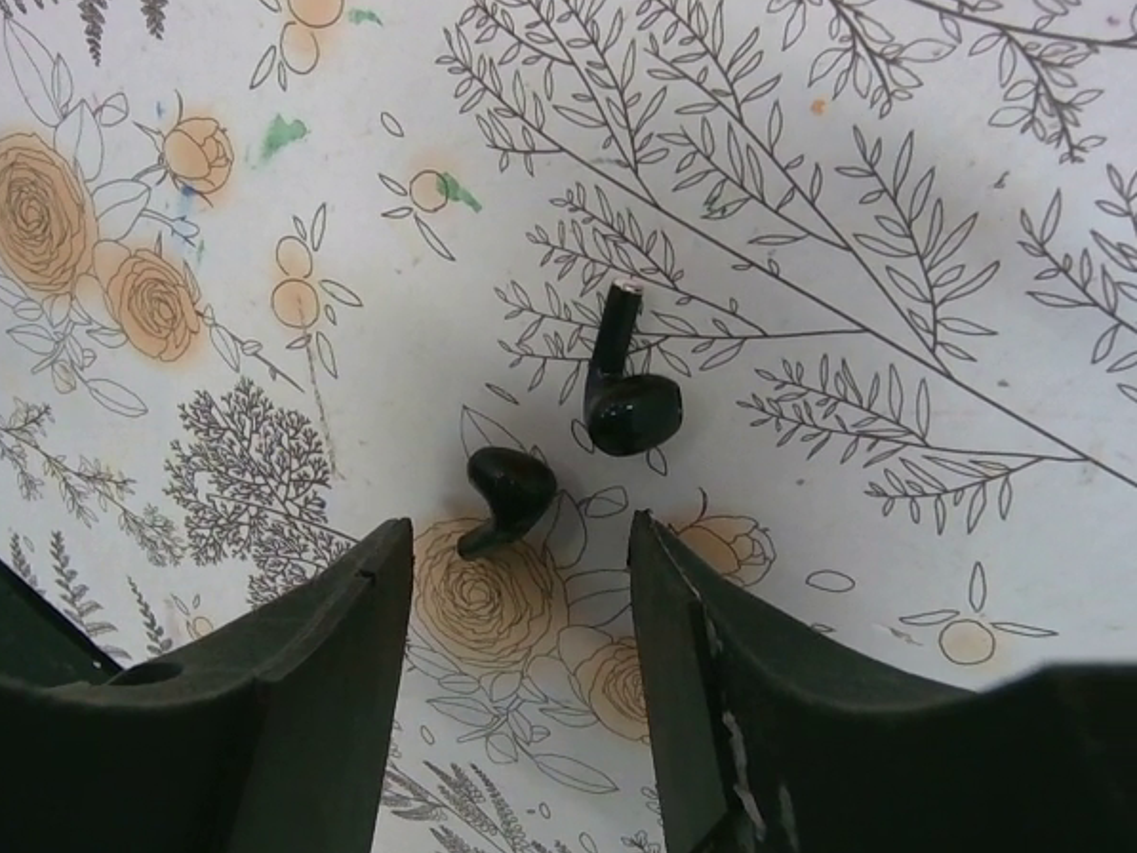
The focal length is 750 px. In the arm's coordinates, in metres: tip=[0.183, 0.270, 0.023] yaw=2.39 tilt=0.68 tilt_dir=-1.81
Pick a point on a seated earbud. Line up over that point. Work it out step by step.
Seated earbud: pixel (513, 480)
Spot straight below the gripper: (529, 528)
Offset right in the image: about -0.003 m
Offset up in the image: about 0.011 m
Image right, in the arm's axes = (cos(yaw), sin(yaw)) = (cos(2.39), sin(2.39)) = (-0.731, 0.683)
Image up, in the arm's axes = (-sin(yaw), cos(yaw)) = (-0.683, -0.731)
Move = offset right * image right + offset up * image up = -0.003 * (-0.731, 0.683) + 0.011 * (-0.683, -0.731) = (-0.005, -0.010) m
Target = tip + move = (0.183, 0.270) + (-0.005, -0.010) = (0.178, 0.260) m
Length of the move = sqrt((-0.005)^2 + (-0.010)^2) = 0.011 m
Already lined up (within 0.02 m)? 0.011 < 0.02, so yes
